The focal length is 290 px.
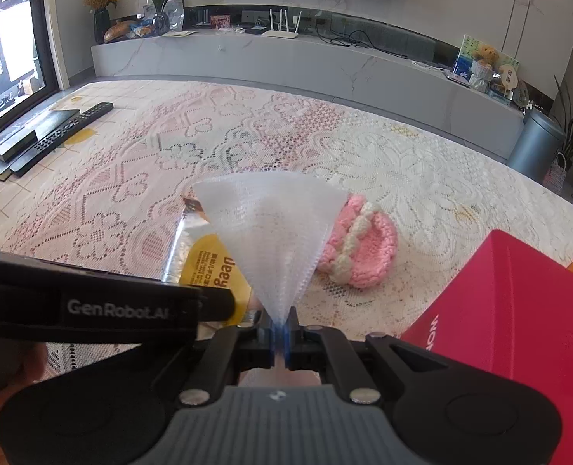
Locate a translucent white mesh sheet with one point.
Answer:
(273,231)

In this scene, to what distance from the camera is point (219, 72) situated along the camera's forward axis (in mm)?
1626

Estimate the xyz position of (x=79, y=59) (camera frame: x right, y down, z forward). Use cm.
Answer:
(-180.6, -154.9, 172.4)

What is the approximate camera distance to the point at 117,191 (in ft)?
0.936

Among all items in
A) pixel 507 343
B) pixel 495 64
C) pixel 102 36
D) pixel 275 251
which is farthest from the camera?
pixel 102 36

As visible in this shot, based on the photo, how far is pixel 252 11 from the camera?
1481 mm

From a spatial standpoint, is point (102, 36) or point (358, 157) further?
point (102, 36)

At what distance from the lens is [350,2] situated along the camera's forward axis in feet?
4.208

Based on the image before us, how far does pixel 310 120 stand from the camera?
415mm

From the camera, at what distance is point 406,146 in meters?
0.395

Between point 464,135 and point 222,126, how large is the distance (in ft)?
5.101

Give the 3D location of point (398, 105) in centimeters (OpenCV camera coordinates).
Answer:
(62.3, -71.3, 143.8)

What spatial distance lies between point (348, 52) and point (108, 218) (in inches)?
59.82

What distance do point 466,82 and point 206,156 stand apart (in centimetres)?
165.7

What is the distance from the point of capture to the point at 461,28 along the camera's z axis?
1.136m

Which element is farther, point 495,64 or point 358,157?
point 495,64

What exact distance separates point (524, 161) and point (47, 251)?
1839 millimetres

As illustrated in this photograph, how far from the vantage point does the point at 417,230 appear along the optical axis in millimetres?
277
